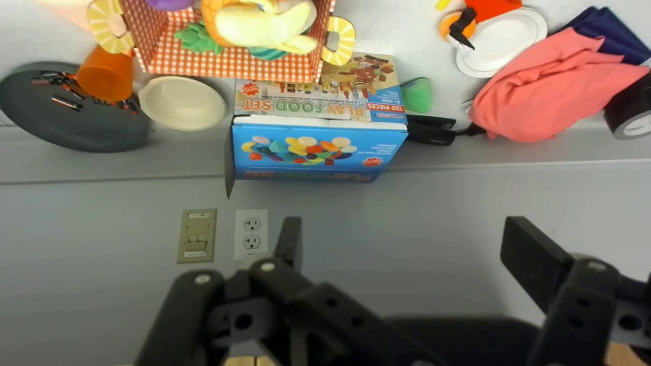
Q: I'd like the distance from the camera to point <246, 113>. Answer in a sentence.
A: By my estimate, point <246, 113> is 564 millimeters from the camera.
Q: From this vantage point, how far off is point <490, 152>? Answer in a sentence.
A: From the lens, point <490, 152> is about 909 millimeters away.
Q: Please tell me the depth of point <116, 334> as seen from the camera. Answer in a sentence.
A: The distance between the lens and point <116, 334> is 668 millimeters.
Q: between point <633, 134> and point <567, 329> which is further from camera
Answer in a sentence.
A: In terms of distance to the camera, between point <633, 134> and point <567, 329> the larger belongs to point <633, 134>.
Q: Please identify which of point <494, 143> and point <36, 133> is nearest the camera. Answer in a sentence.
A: Between point <494, 143> and point <36, 133>, the lens is nearest to point <36, 133>.
